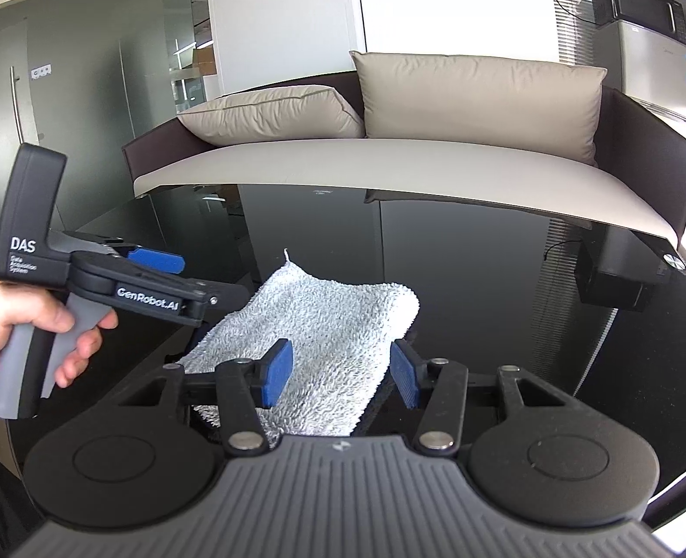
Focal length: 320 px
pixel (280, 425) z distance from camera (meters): 0.149
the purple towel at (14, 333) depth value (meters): purple towel not found
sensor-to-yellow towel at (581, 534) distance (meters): yellow towel not found
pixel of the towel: (326, 326)
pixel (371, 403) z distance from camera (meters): 0.192
